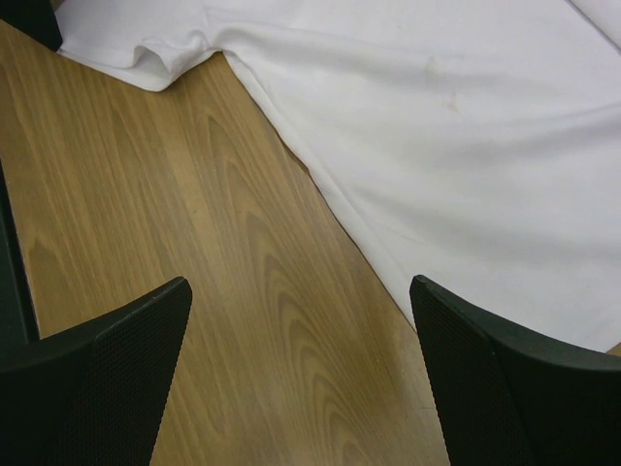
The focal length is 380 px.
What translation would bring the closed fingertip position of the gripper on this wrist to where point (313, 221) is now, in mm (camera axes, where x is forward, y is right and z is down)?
(134, 7, -29)

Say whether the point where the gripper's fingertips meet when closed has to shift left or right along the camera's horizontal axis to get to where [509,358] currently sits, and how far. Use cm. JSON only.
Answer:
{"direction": "right", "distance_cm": 4.5}

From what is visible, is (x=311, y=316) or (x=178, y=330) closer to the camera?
(x=178, y=330)

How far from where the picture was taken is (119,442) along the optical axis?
0.10 meters

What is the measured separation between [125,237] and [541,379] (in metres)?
0.30

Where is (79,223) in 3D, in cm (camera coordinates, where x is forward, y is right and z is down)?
(30.6, -19.0, -0.9)

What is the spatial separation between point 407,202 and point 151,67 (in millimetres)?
245

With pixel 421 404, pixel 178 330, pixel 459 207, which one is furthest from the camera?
pixel 459 207

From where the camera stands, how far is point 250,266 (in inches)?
11.08

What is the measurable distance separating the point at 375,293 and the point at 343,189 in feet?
0.26

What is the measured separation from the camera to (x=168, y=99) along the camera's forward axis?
1.048ft

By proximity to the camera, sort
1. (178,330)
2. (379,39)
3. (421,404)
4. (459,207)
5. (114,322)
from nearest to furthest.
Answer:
(114,322) < (178,330) < (421,404) < (459,207) < (379,39)

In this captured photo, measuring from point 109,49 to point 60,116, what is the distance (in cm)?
7.3

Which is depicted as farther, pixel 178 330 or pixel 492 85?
pixel 492 85

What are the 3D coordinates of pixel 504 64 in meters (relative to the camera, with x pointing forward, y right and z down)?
(0.290, 0.147, -0.131)

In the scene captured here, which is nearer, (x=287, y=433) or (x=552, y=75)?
(x=287, y=433)

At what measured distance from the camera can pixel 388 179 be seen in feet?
0.92

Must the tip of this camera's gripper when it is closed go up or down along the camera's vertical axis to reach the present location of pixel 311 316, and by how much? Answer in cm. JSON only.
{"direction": "down", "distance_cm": 3.8}

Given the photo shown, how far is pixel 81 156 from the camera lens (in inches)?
12.54

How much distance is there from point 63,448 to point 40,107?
358mm

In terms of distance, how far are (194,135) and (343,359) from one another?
0.687 ft

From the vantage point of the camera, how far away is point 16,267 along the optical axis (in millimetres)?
305

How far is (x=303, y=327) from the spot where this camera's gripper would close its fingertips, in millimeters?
127

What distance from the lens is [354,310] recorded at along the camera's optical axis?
266mm

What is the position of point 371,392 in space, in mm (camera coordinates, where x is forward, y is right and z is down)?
(254, 39, 105)

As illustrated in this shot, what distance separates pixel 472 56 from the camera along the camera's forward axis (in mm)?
294

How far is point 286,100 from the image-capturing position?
11.95 inches
